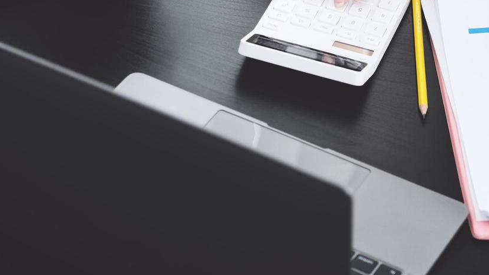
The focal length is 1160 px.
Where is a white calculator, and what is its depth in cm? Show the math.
Location: (326, 28)
Edge pixels: (239, 42), (401, 19)
Span in the image = √((401 − 239)² + (42 − 19)²) = 164 px
Real span ≈ 13.2 cm
Depth = focal length × real span ÷ span in the image = 1160 × 13.2 ÷ 164 = 93.4 cm
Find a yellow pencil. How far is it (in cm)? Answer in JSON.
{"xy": [419, 50], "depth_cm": 93.2}
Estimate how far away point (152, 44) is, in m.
0.94
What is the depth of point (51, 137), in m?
0.72
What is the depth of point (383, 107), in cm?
89.2
